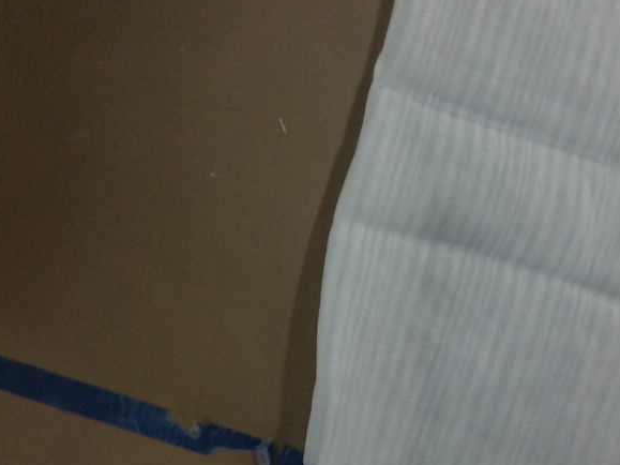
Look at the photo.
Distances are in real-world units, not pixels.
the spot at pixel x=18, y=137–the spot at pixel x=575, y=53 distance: 18.1 cm
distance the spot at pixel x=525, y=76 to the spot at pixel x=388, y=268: 7.8 cm
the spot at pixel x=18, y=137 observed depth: 15.6 cm
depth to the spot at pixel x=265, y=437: 15.8 cm
